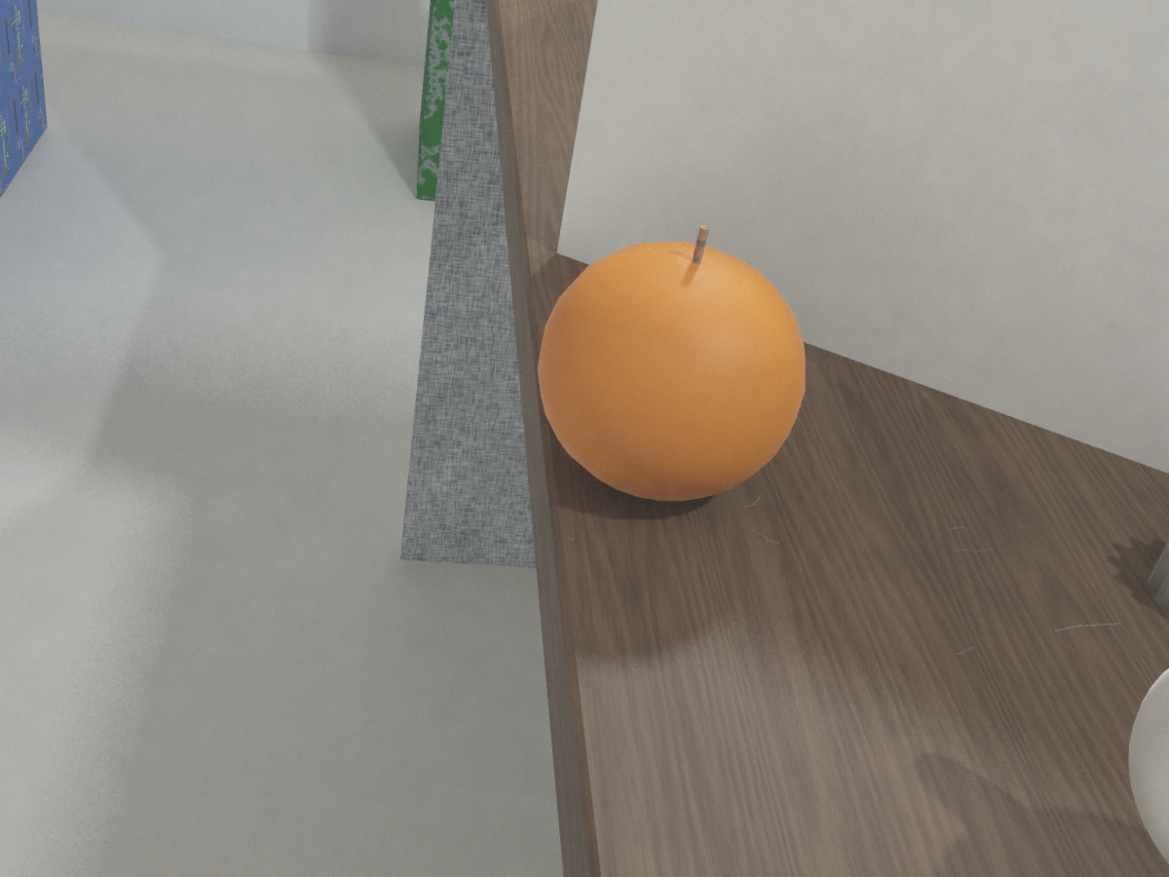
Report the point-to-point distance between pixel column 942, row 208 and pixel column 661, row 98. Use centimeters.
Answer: 10.1
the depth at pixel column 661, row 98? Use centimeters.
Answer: 43.1
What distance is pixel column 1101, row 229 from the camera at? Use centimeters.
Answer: 39.1
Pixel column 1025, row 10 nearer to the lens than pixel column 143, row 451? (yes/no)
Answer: Yes.
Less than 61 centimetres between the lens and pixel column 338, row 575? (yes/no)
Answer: No.
